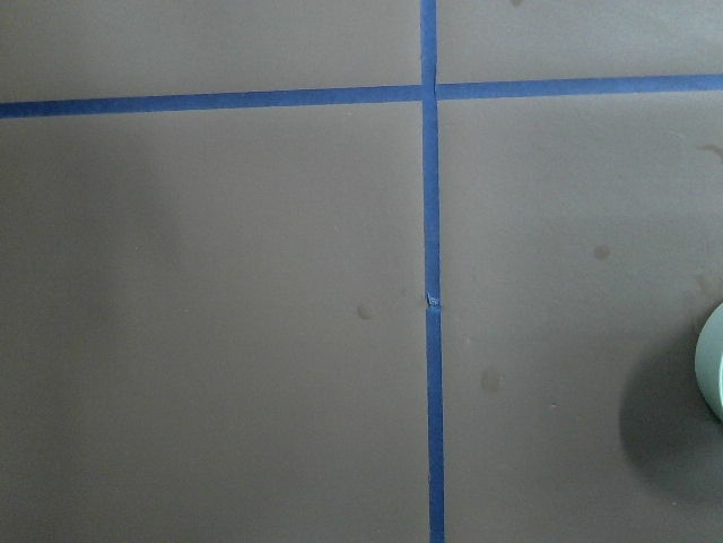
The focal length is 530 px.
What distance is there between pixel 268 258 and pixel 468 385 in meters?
0.15

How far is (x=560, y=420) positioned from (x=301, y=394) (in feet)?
0.56

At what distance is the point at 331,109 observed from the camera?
0.33 metres

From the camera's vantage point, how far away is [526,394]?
341 millimetres

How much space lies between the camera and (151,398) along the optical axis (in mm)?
353

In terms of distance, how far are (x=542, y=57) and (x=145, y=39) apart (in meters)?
0.25

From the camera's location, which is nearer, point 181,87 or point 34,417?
point 181,87

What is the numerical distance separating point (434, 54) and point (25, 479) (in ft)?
1.30

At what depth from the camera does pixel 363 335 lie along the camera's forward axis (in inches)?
13.53

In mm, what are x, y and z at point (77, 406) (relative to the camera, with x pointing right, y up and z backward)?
(-193, -90, -356)

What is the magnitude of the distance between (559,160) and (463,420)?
17.7 centimetres

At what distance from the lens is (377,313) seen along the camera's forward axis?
0.34 metres

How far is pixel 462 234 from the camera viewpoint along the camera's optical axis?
0.34 meters

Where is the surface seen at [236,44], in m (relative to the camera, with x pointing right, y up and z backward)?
(-0.079, 0.146, -0.333)

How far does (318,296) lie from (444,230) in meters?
0.09

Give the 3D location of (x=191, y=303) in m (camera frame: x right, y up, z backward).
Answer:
(-0.113, -0.019, -0.347)

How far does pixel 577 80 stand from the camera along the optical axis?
0.33 metres

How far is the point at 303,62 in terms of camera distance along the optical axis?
0.33 m

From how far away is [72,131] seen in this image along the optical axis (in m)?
0.34

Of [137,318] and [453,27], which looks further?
[137,318]

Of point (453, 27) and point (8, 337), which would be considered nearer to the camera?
point (453, 27)
